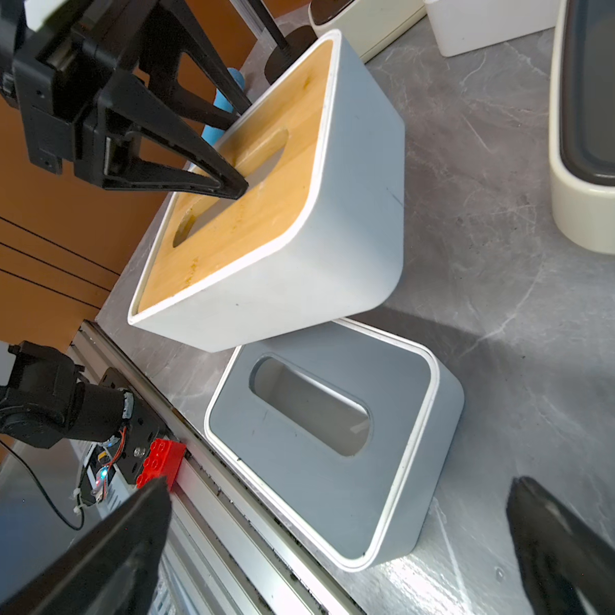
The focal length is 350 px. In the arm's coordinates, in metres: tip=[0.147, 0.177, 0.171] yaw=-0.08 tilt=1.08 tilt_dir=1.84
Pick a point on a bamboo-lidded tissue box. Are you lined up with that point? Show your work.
Bamboo-lidded tissue box: pixel (276, 261)
Spot straight below the gripper: (482, 503)
Offset right in the image ≈ -0.024 m
Offset up in the image ≈ 0.075 m
Image right, in the arm's axes = (cos(yaw), sin(yaw)) = (cos(-0.08), sin(-0.08)) = (0.997, -0.080)
Image up, in the arm's axes = (-sin(yaw), cos(yaw)) = (0.080, 0.997)
Move = offset right · image right + offset up · image up = -0.024 · (0.997, -0.080) + 0.075 · (0.080, 0.997) = (-0.018, 0.077) m
Goal = tip + move = (0.147, 0.177) + (-0.018, 0.077) = (0.129, 0.254) m
Length of the move = √((-0.018)² + 0.077²) = 0.079 m
Lined up (within 0.02 m)? 0.079 ≥ 0.02, so no
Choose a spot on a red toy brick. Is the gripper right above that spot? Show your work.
Red toy brick: pixel (167, 453)
Spot straight below the gripper: (482, 503)
Offset right in the image ≈ -0.311 m
Offset up in the image ≈ 0.041 m
Image right, in the arm's axes = (cos(yaw), sin(yaw)) = (cos(-0.08), sin(-0.08)) = (0.997, -0.080)
Image up, in the arm's axes = (-sin(yaw), cos(yaw)) = (0.080, 0.997)
Move = offset right · image right + offset up · image up = -0.311 · (0.997, -0.080) + 0.041 · (0.080, 0.997) = (-0.307, 0.066) m
Goal = tip + move = (0.147, 0.177) + (-0.307, 0.066) = (-0.160, 0.243) m
Length of the move = √((-0.307)² + 0.066²) = 0.314 m
Lined up (within 0.02 m)? 0.314 ≥ 0.02, so no
